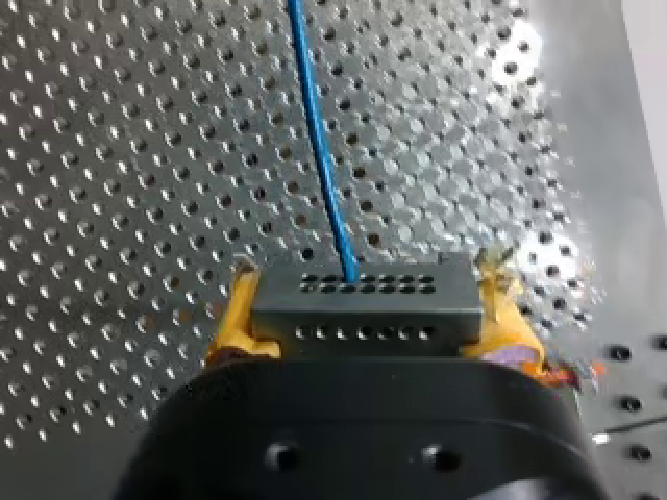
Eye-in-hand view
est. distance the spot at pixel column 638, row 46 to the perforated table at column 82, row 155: 33.8 cm
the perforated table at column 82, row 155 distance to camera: 36.9 cm
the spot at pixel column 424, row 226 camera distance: 36.8 cm
